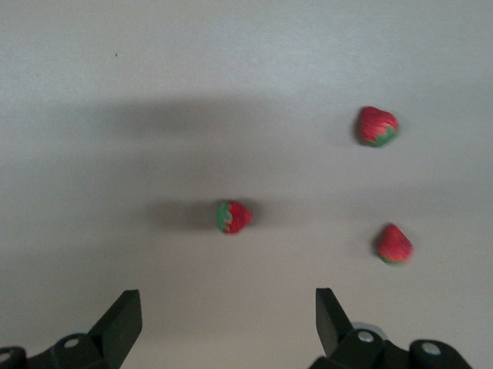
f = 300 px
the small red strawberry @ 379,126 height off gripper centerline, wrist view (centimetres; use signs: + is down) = -9.9
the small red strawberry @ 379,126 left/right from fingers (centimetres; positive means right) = 12.4
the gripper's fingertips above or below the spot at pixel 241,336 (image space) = above
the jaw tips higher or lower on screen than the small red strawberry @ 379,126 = lower
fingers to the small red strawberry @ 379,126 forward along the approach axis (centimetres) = 10.1
